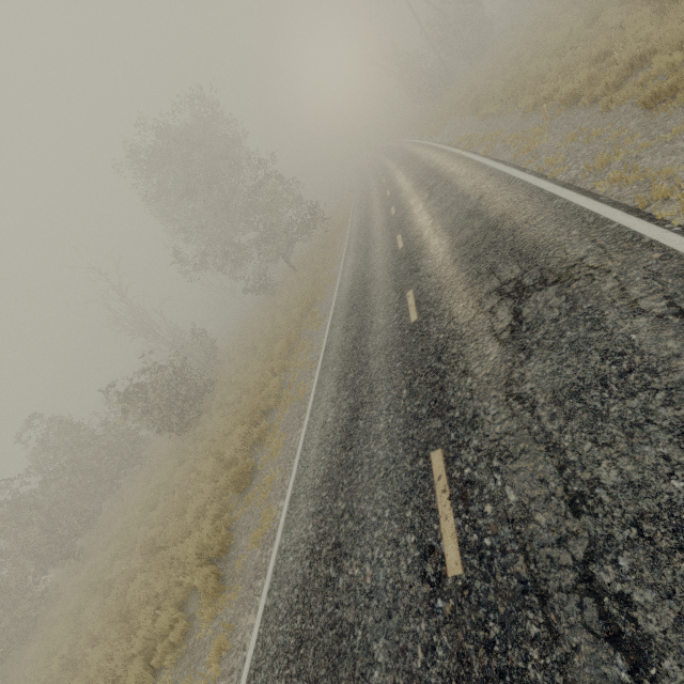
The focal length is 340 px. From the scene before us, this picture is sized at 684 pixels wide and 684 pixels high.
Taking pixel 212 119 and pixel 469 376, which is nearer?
pixel 469 376

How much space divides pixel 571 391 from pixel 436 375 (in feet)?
6.99

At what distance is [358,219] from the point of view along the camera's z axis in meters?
23.0

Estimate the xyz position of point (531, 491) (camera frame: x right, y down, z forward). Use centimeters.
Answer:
(187, 147, 338)

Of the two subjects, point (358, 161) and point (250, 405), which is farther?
point (358, 161)

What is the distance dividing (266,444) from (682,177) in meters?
10.1

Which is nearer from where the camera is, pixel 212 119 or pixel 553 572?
pixel 553 572

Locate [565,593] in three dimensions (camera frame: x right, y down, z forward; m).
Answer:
(1.76, 1.98, 2.69)

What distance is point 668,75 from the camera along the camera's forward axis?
6.30 metres

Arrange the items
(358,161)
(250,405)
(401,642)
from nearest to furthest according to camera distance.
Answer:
(401,642) → (250,405) → (358,161)

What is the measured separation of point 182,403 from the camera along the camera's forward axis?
18.8 m

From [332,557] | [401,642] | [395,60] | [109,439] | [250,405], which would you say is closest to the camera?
[401,642]

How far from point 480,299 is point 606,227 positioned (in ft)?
6.71

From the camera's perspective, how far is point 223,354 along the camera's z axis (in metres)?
29.5

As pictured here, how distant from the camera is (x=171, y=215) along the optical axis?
27422 millimetres

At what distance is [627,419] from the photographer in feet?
10.5

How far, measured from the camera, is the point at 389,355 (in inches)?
289

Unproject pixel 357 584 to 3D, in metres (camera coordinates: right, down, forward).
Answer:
(0.19, 2.97, 4.20)

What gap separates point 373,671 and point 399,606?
23.5 inches

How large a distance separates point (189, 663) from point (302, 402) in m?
5.78

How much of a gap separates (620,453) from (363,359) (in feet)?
18.1

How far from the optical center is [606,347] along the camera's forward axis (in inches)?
150

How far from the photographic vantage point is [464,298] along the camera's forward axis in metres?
6.59
